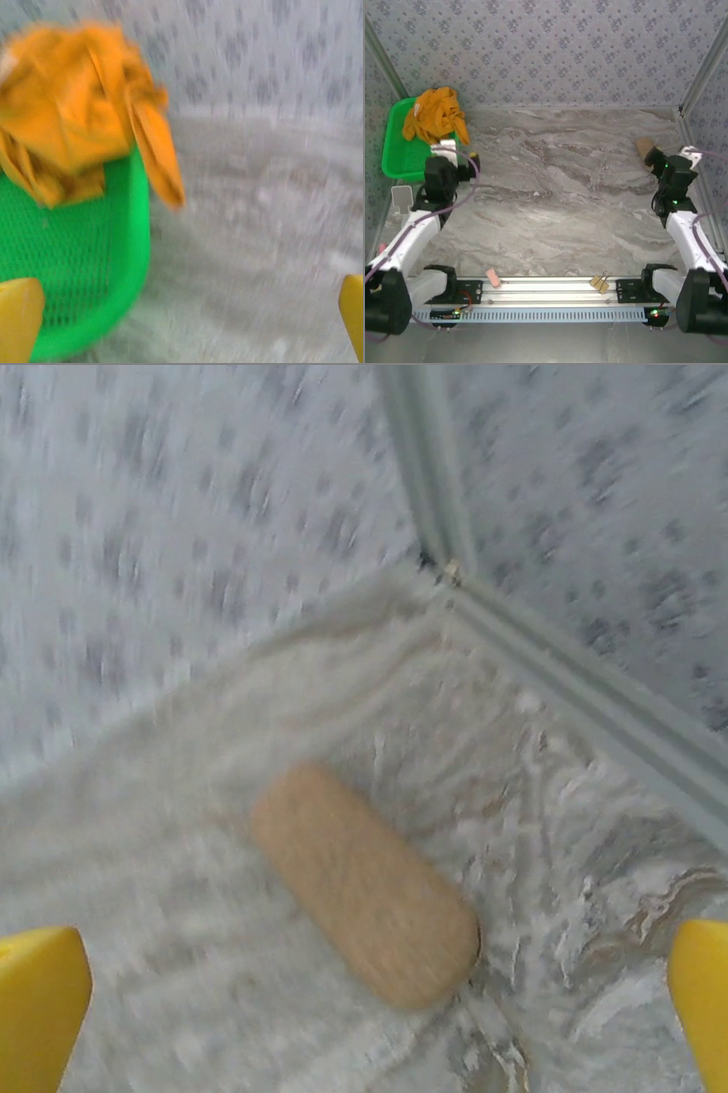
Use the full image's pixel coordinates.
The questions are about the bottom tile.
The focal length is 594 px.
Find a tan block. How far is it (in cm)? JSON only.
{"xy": [365, 881], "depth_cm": 28.2}
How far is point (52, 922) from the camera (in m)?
0.363
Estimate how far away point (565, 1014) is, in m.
0.249
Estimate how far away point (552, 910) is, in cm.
28.0
